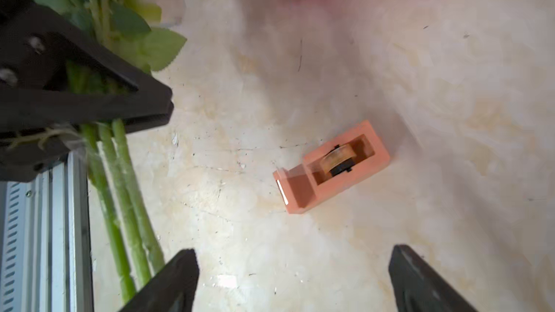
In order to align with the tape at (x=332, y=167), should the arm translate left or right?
right

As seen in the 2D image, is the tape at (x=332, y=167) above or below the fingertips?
above

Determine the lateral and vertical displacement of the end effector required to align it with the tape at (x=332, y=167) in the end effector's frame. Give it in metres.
right by 0.041, then down by 0.057

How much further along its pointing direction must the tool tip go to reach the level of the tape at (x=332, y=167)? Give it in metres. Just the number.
0.148

